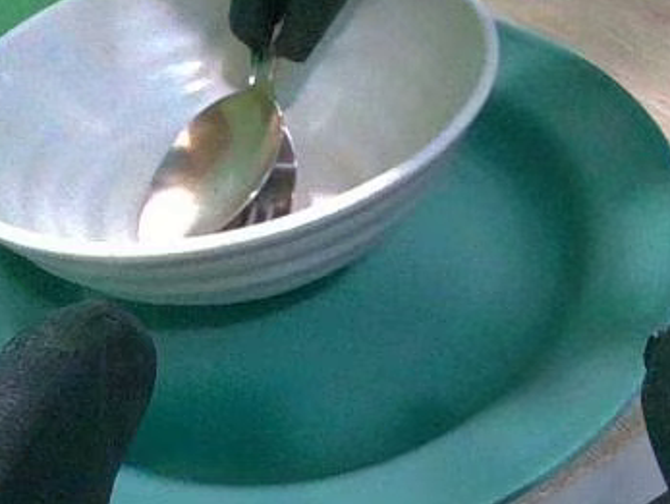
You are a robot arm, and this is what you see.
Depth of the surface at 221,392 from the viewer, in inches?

The surface at 221,392 sits about 7.9 in away.

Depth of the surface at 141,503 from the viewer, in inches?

The surface at 141,503 sits about 6.5 in away.

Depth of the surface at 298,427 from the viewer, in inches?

The surface at 298,427 sits about 7.6 in away.

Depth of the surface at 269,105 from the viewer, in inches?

The surface at 269,105 sits about 9.7 in away.

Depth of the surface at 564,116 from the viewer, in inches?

The surface at 564,116 sits about 9.5 in away.

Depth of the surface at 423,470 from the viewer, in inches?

The surface at 423,470 sits about 6.4 in away.

